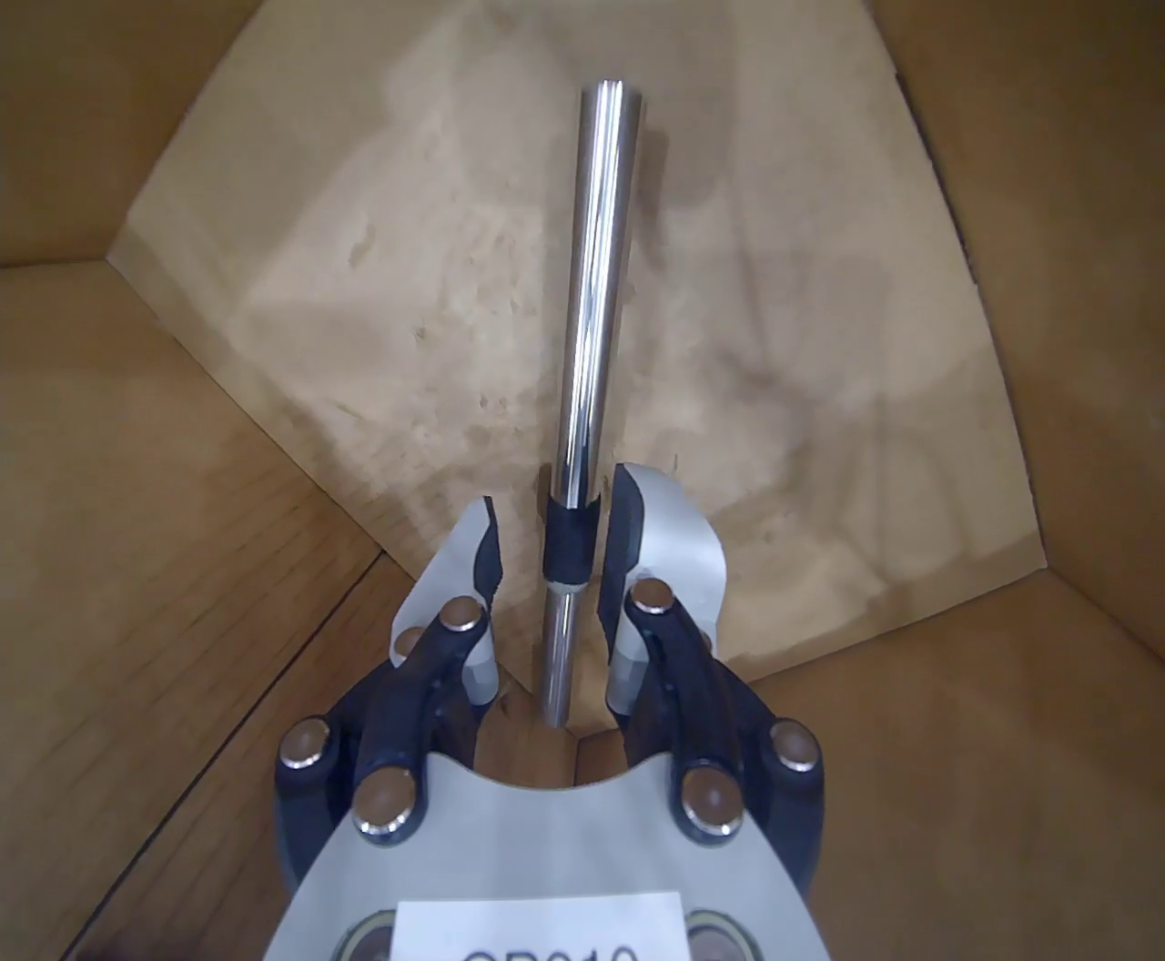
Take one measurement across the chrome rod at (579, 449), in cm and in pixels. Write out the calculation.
Actual size ≈ 21.5 cm
Endpoints: (554, 725), (613, 81)
Size in the image = √((613 - 554)² + (725 - 81)²) = 647 px
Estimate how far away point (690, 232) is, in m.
0.123
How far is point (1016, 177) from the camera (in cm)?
8.8
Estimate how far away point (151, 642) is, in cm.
10.8
